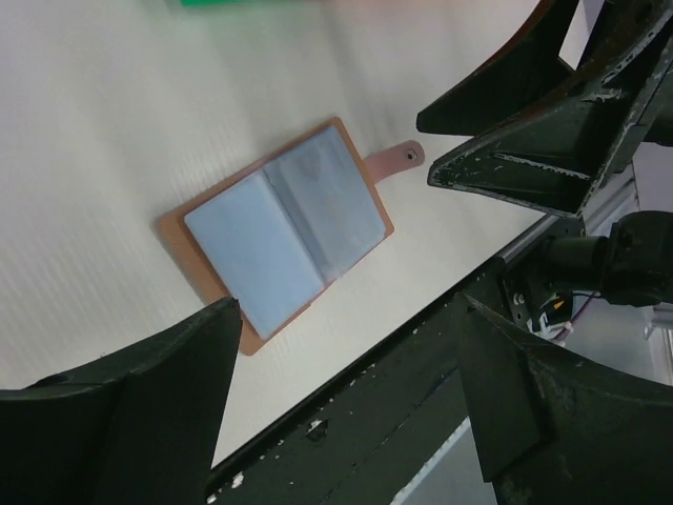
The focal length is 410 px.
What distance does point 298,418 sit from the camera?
0.970ft

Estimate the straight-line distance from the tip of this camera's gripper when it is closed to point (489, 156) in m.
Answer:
0.117

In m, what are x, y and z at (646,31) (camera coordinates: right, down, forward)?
(0.119, -0.087, 0.158)

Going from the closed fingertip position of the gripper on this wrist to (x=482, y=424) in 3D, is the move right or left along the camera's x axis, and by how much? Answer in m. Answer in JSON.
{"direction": "right", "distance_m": 0.038}

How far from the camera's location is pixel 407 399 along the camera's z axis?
0.358 m

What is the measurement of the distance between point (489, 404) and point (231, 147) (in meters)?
0.218

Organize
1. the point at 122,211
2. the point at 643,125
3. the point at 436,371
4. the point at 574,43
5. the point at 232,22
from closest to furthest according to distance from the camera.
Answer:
the point at 643,125
the point at 122,211
the point at 232,22
the point at 436,371
the point at 574,43

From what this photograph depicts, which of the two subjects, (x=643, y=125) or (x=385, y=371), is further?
(x=385, y=371)

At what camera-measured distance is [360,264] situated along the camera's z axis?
0.328 meters

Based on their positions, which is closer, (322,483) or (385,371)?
(322,483)

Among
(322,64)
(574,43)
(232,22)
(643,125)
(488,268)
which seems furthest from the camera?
(574,43)

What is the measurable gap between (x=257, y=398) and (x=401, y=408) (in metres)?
0.138

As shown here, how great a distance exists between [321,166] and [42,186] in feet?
0.544

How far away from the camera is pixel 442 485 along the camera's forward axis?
39.5cm

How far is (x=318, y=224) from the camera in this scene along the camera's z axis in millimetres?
293

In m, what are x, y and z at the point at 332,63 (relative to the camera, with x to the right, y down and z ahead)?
(-0.007, -0.143, 0.309)

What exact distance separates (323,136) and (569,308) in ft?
1.316

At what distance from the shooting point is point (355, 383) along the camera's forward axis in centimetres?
32.5

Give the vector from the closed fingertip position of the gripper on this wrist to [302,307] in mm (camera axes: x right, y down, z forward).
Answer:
(-29, 19, 139)

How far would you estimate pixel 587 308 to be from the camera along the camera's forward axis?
1.833 feet

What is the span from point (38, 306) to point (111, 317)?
0.034 metres

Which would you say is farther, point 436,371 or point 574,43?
point 574,43

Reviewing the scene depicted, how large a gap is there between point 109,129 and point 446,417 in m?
0.356

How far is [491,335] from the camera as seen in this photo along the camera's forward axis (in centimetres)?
10.6

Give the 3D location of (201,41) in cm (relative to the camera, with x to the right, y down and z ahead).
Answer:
(-8.6, -13.0, 25.0)

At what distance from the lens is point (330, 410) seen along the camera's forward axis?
0.311 meters

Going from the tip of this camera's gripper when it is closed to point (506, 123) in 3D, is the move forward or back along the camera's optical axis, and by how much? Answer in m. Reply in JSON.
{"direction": "forward", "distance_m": 0.052}
